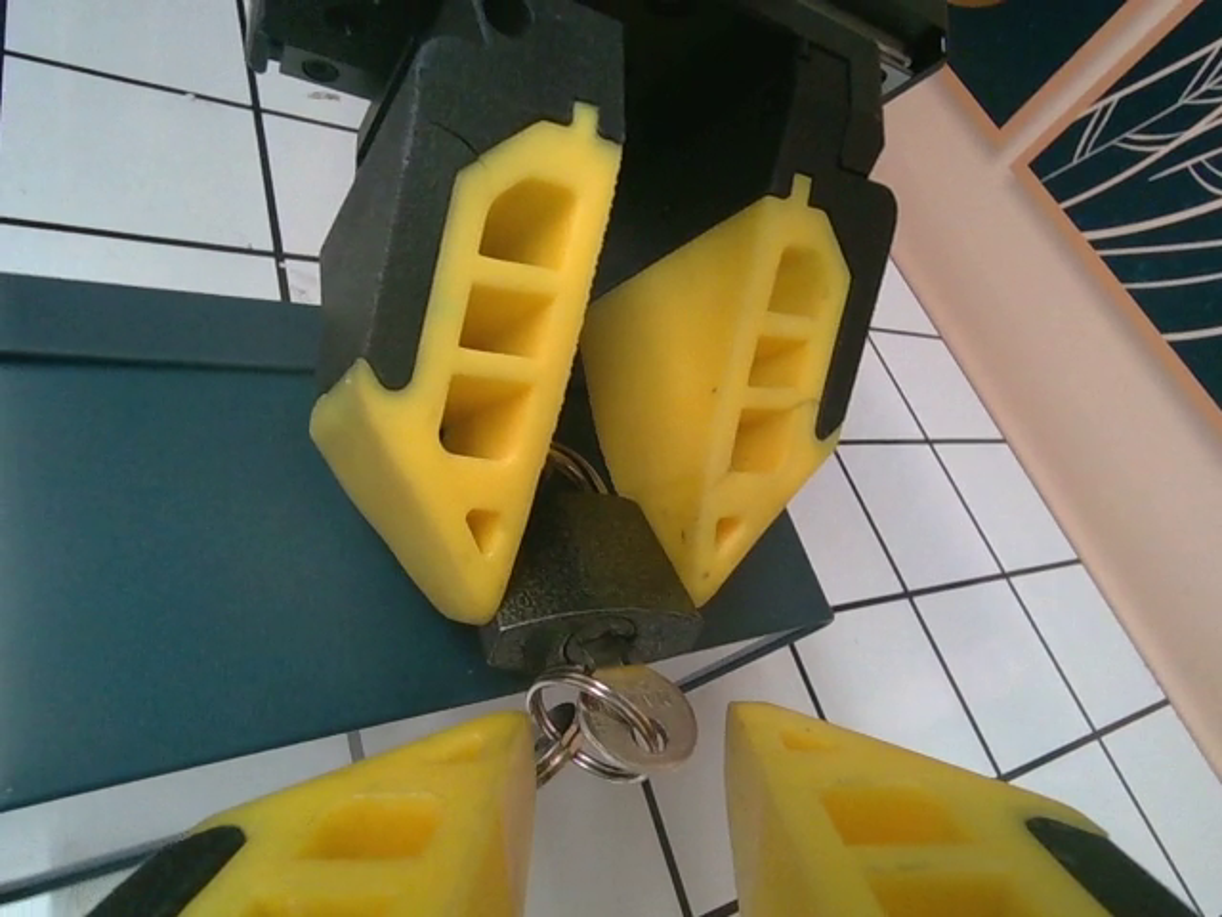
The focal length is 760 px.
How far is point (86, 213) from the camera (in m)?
0.30
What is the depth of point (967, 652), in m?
0.41
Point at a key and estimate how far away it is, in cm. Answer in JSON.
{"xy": [608, 736], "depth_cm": 10.1}
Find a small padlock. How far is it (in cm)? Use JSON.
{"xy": [596, 597], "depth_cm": 10.6}
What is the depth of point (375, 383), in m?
0.09
